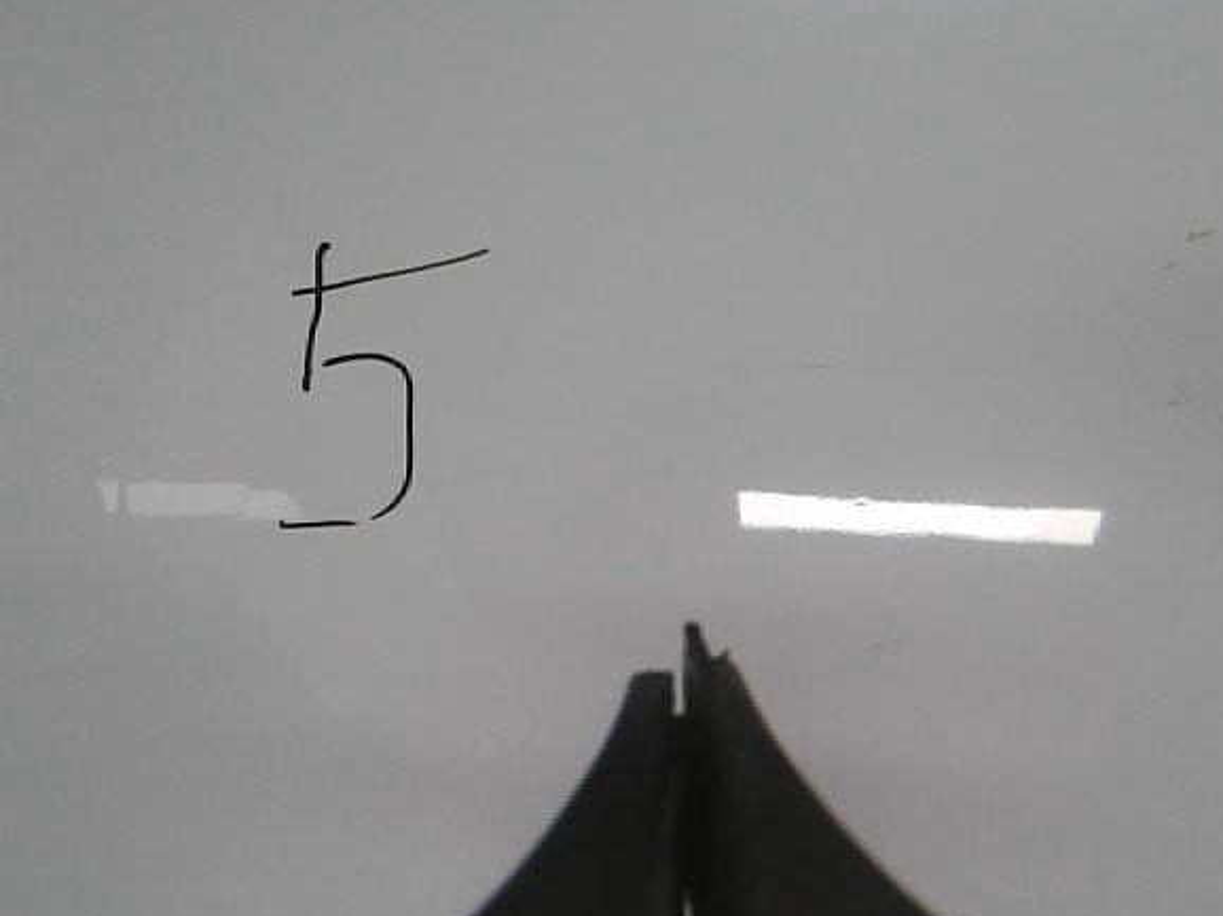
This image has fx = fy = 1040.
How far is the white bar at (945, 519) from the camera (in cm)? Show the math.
Actual size ≈ 12.2 cm
Opposite edges: (738, 510), (1097, 527)
Size in pixels = √((1097 − 738)² + (527 − 510)²) = 359 px
Distance = focal length × actual size / size in pixels = 1040 × 12.2 / 359 = 35.3 cm
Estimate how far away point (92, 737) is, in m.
0.401
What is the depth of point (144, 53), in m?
0.435
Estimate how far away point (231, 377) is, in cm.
41.2
